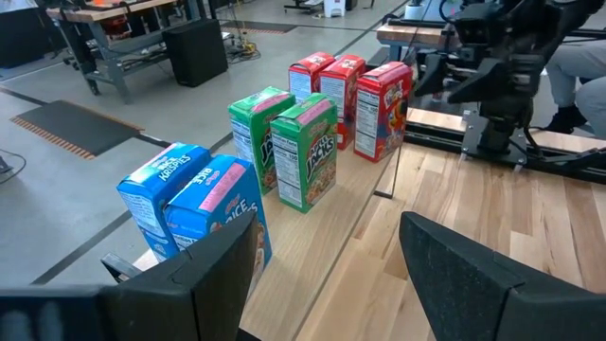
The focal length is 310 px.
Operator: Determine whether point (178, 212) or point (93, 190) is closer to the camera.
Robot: point (178, 212)
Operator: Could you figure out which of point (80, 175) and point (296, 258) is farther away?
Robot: point (80, 175)
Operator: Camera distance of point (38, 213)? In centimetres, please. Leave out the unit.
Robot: 189
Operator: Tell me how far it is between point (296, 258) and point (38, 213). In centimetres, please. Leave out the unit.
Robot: 228
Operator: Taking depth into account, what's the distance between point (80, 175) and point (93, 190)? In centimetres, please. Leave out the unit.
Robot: 27
